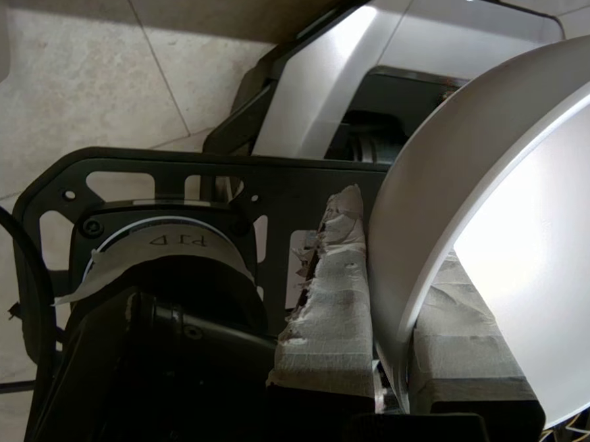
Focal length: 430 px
front-most of the point at (x=120, y=99), the point at (x=454, y=26):
The point at (x=454, y=26)
the point at (x=135, y=87) distance to camera:
64.0 cm
depth reading for the point at (x=315, y=35):
45.3 cm
the point at (x=350, y=87) observed depth:
47.0 cm
